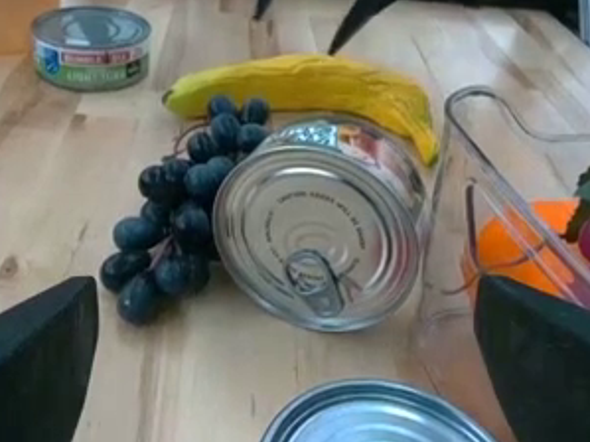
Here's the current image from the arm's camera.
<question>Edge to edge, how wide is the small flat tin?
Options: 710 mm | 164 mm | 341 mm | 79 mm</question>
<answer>79 mm</answer>
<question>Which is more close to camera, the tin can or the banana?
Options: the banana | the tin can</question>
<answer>the tin can</answer>
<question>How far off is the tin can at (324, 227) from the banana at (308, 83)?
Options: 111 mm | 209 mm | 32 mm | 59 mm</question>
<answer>209 mm</answer>
